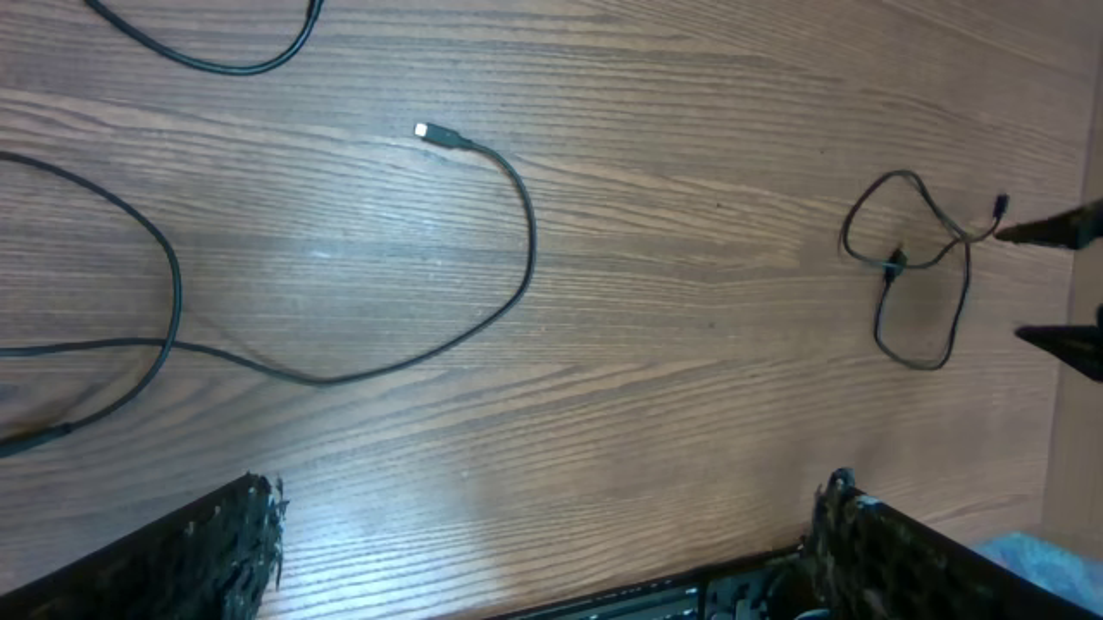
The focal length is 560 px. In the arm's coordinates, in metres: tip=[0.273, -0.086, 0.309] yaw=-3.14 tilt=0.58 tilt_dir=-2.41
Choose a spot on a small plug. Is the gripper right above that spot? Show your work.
Small plug: pixel (431, 131)
Spot straight below the gripper: (346, 322)
Gap right in the image: about 0.059 m
Gap up in the image: about 0.134 m
Image right, in the arm's axes = (cos(yaw), sin(yaw)) = (cos(-3.14), sin(-3.14)) = (-1.000, -0.002)
Image up, in the arm's axes = (-sin(yaw), cos(yaw)) = (0.002, -1.000)
Move = gap right * image right + gap up * image up = 0.059 * (-1.000, -0.002) + 0.134 * (0.002, -1.000) = (-0.059, -0.134) m
New position = tip + move = (0.273, -0.086) + (-0.059, -0.134) = (0.214, -0.220) m
Length of the move = sqrt((-0.059)^2 + (-0.134)^2) = 0.146 m
Lined up (within 0.02 m)? 0.146 >= 0.02, so no
